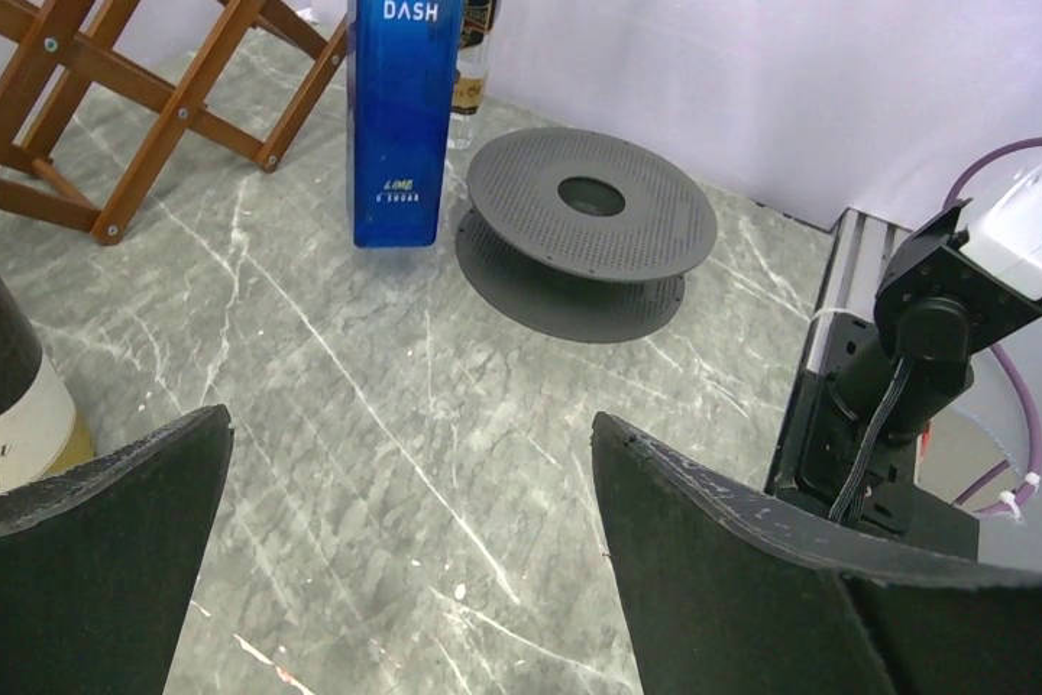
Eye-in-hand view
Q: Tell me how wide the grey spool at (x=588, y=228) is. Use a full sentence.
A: Width-wise, the grey spool at (x=588, y=228) comes in at 17 centimeters.
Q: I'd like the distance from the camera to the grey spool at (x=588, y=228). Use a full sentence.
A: The distance from the camera to the grey spool at (x=588, y=228) is 46 centimeters.
